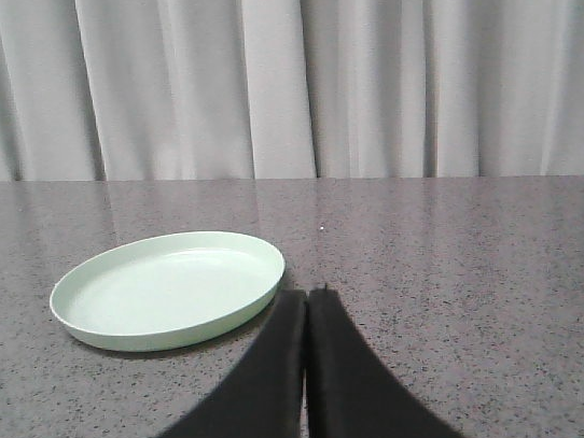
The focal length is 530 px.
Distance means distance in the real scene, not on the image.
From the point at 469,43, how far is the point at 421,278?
42.2 centimetres

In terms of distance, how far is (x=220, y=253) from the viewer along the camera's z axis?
0.523m

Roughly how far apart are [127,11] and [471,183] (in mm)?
563

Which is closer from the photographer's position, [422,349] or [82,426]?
[82,426]

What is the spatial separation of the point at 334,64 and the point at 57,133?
457mm

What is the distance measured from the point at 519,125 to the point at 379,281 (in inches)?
17.32

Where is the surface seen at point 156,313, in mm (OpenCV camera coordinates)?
(-107, 75, 426)

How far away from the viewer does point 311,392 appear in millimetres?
97

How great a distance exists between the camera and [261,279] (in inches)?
18.26

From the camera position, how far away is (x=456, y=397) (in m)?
0.312

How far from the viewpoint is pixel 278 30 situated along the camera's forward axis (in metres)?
0.750

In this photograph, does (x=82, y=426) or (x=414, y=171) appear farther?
(x=414, y=171)

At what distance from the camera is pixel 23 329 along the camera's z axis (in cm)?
41.4

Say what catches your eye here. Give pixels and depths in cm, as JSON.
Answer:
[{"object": "plate", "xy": [167, 288], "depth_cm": 46.4}]

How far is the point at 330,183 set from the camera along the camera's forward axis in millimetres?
783

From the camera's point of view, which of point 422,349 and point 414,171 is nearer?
point 422,349

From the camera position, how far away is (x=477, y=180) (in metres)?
0.761

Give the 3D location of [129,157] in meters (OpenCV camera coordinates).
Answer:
(-0.264, -0.101, 0.868)
